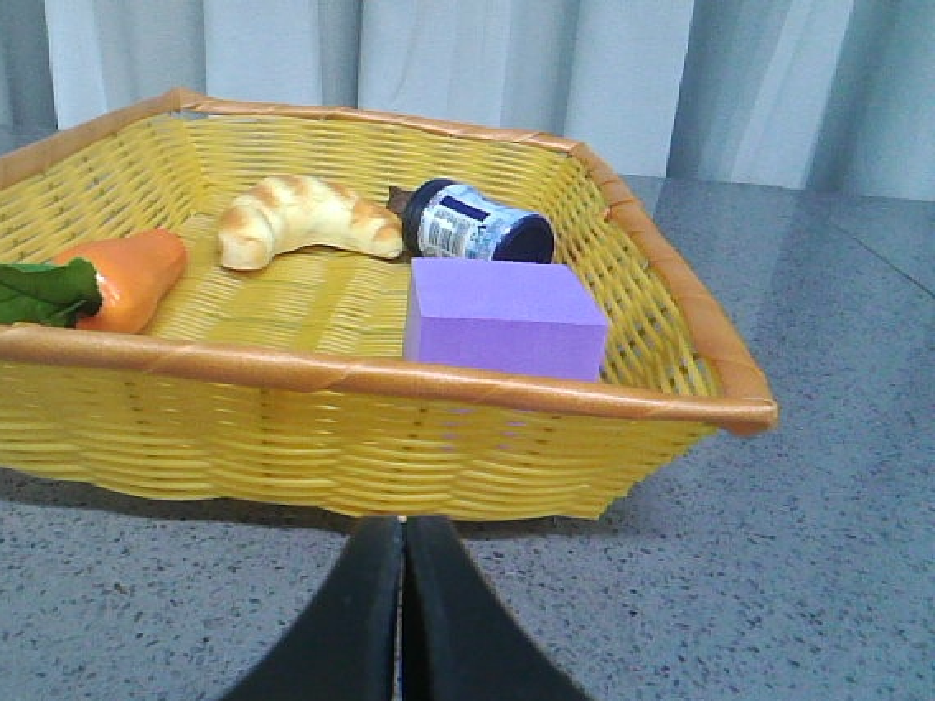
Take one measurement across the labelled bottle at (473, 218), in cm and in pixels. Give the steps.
Real size ≈ 8.6 cm
Endpoints: (402, 215), (550, 223)
Size in the image = √((550 − 402)² + (223 − 215)²) = 148 px
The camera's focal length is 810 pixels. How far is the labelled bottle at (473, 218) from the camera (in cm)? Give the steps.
Distance = focal length × real size / size in the image = 810 × 8.6 / 148 = 47.1 cm
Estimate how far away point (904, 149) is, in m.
0.714
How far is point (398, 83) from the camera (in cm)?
69.5
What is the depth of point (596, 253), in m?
0.398
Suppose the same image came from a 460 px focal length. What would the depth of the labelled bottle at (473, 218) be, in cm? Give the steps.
Distance = focal length × real size / size in the image = 460 × 8.6 / 148 = 26.7 cm
